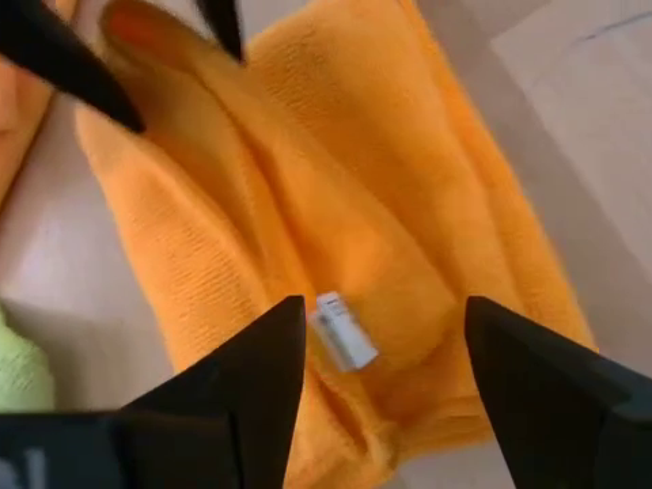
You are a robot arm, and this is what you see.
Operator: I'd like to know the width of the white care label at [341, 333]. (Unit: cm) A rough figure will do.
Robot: 1 cm
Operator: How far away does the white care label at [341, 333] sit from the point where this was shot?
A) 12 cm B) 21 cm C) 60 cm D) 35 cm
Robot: A
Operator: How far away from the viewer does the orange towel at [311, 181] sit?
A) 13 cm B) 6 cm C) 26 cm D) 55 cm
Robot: A
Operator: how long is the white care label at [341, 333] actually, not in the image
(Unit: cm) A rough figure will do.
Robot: 2 cm
